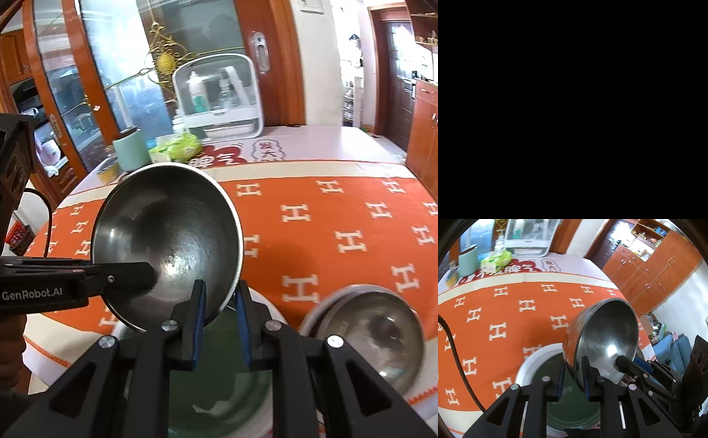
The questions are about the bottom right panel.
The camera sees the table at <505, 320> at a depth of 22.9 cm.
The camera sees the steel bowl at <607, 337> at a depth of 14.2 cm.
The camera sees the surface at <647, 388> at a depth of 7.9 cm.
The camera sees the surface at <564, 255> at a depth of 57.6 cm.
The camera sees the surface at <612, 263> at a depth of 171.8 cm.
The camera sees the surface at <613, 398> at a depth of 5.6 cm.
